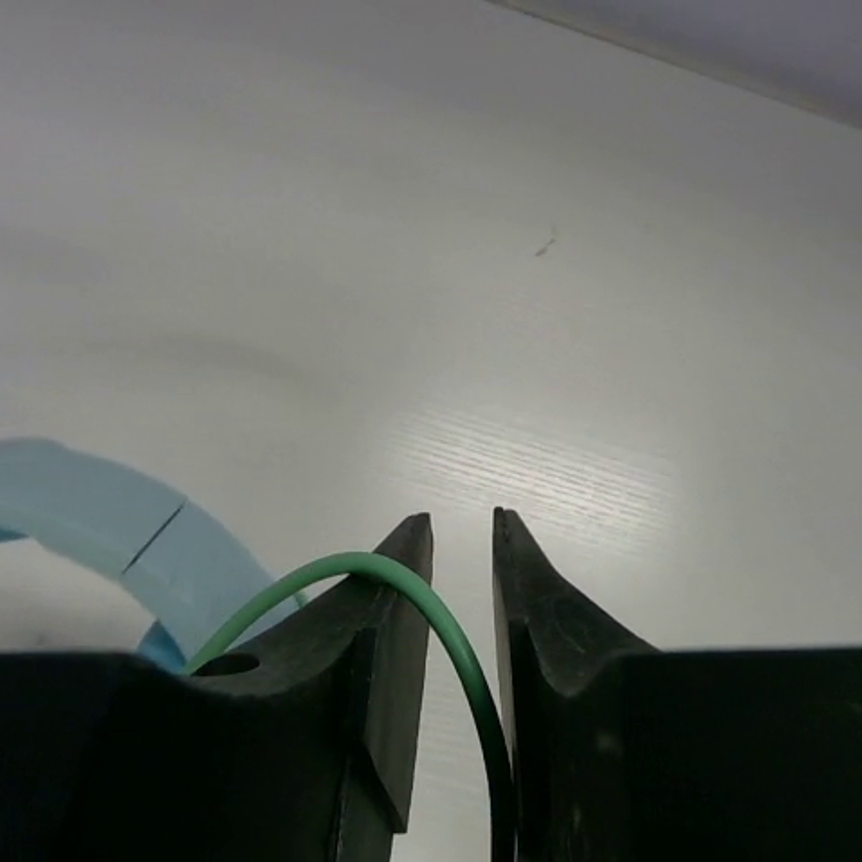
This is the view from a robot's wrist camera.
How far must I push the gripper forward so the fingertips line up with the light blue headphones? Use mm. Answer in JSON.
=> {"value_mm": 25}
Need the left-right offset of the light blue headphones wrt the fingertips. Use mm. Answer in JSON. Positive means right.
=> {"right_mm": -99}
